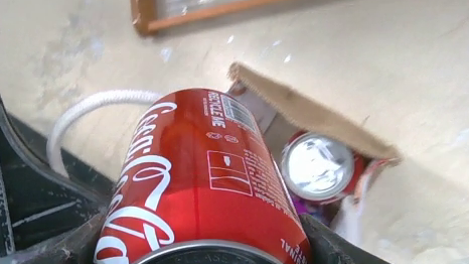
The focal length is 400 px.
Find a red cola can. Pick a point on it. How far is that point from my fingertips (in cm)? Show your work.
Where the fingertips would meet: pixel (204, 221), depth ≈ 15.0 cm
Red cola can: pixel (202, 257), depth ≈ 9.9 cm
Forward = object depth - fingertip depth = 9.9 - 15.0 = -5.1 cm
Right of the fingertips ≈ 0.0 cm
Down from the fingertips ≈ 0.4 cm
Total distance = sqrt(forward^2 + right^2 + down^2) = sqrt((-5.1)^2 + 0.0^2 + 0.4^2) = 5.1 cm
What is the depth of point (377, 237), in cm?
40.6
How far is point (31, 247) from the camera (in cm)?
27.7
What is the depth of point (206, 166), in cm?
12.1
